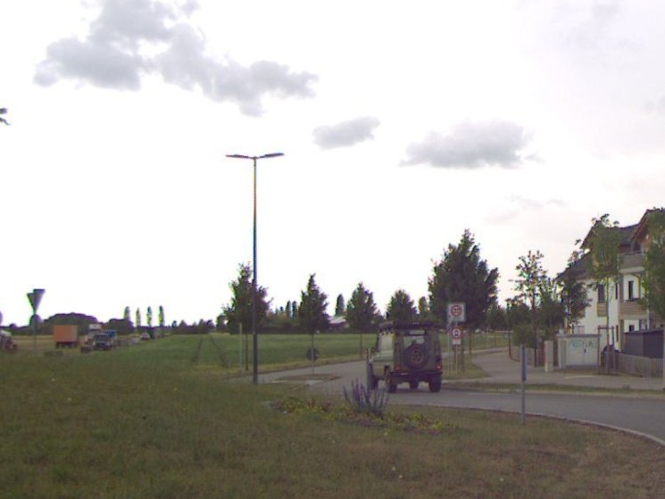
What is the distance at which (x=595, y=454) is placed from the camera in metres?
9.10

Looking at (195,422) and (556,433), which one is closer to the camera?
(195,422)

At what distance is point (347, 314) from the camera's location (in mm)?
76430

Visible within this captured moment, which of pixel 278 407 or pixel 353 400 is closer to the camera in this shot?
pixel 278 407

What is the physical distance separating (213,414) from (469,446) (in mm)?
2443

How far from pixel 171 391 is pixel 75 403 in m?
1.43

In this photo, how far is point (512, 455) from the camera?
8245 millimetres

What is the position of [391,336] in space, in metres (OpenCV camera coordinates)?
(1.92, 2.61, 27.63)

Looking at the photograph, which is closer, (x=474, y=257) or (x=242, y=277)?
(x=474, y=257)

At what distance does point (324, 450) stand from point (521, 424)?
4393 mm

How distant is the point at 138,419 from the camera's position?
7.64 meters

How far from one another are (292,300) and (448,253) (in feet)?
74.3

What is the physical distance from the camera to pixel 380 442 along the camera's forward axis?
8.06 meters

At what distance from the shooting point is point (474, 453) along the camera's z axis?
792 cm

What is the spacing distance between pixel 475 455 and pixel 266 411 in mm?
2268

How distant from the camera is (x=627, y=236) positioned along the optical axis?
55.3 meters

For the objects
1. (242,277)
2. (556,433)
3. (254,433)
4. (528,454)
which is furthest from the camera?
(242,277)

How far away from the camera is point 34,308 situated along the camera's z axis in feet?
111

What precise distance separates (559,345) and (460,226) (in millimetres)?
7716

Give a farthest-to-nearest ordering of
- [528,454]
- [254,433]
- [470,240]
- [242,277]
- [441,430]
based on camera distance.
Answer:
[242,277]
[470,240]
[441,430]
[528,454]
[254,433]

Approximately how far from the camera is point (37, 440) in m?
6.56

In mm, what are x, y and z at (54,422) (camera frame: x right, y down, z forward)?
(-2143, 1318, 7279)

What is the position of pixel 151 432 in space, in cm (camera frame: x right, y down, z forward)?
(-140, 140, 721)
